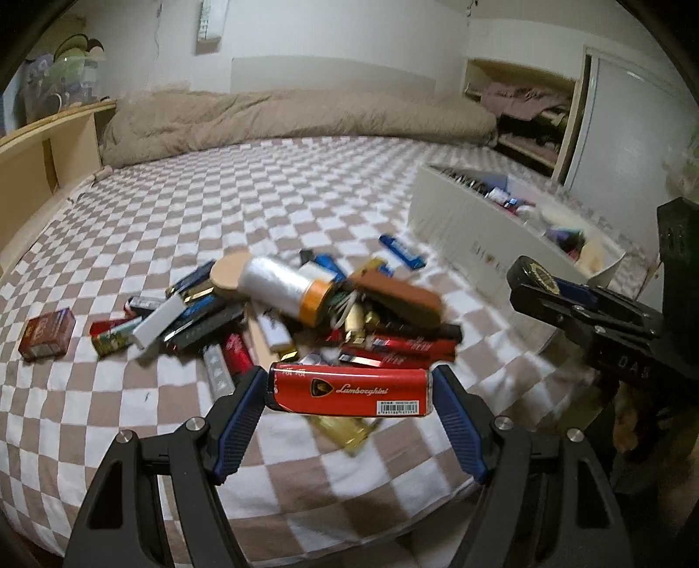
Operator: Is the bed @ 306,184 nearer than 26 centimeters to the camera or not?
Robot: No
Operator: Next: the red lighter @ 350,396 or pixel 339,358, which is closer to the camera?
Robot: That would be the red lighter @ 350,396.
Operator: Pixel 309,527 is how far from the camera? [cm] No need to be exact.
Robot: The camera is 13 centimeters from pixel 309,527.
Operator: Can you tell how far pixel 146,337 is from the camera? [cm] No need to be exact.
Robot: The camera is 19 centimeters from pixel 146,337.
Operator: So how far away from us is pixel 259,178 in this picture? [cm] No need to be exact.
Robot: I'd estimate 57 centimeters.
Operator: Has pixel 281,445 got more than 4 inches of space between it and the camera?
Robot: Yes
